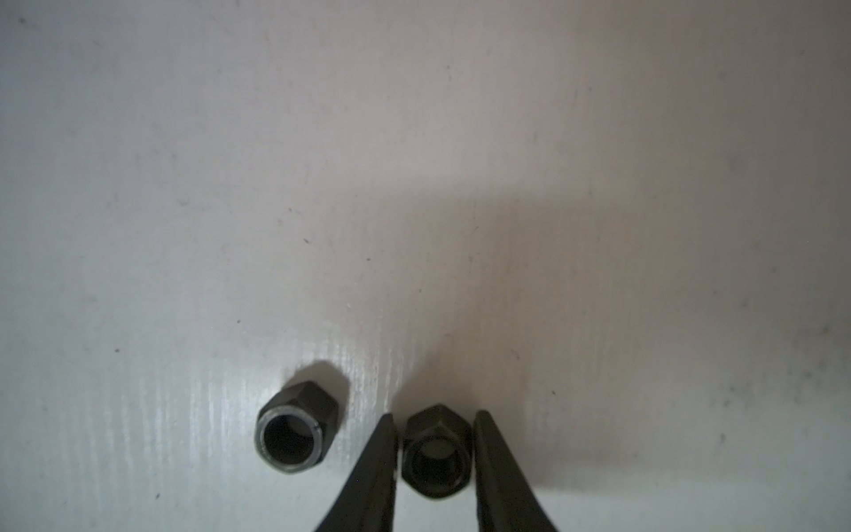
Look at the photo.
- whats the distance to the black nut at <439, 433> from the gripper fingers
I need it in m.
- approximately 0.009 metres
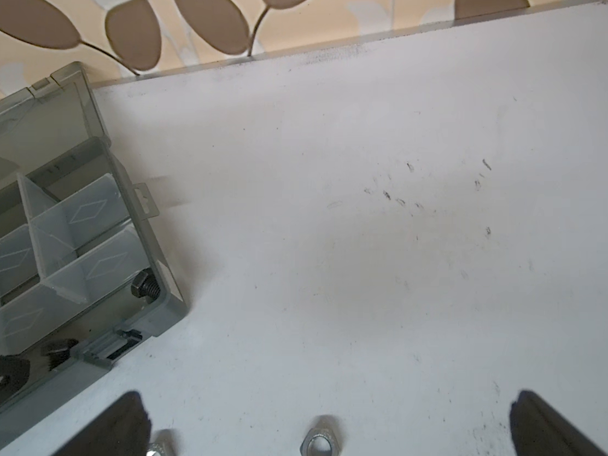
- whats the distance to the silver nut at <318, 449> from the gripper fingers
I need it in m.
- approximately 0.193 metres
